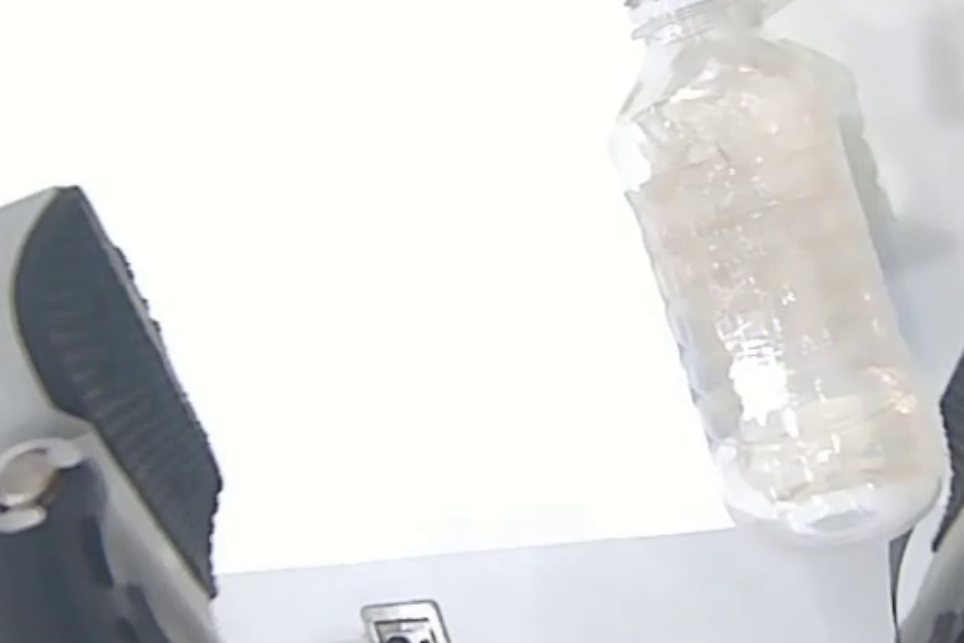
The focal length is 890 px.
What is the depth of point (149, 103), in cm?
35.9
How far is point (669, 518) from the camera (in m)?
0.325
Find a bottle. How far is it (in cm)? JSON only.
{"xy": [731, 160], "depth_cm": 26.0}
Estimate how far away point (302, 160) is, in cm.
34.1
